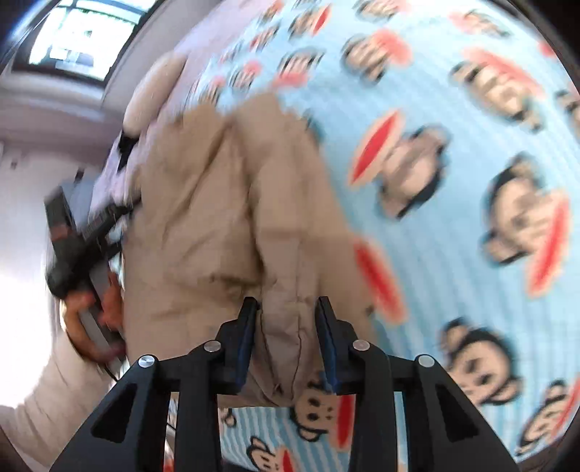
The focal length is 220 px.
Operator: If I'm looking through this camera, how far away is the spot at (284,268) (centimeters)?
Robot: About 11.6 cm
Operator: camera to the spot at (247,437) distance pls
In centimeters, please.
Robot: About 19.8 cm
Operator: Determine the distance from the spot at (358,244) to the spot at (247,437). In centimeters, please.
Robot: About 25.9 cm
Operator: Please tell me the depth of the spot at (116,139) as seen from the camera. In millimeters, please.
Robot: About 1449 mm
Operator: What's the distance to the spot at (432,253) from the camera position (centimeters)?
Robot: About 13.0 cm
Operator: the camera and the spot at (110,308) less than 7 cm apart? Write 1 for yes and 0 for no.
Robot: 0
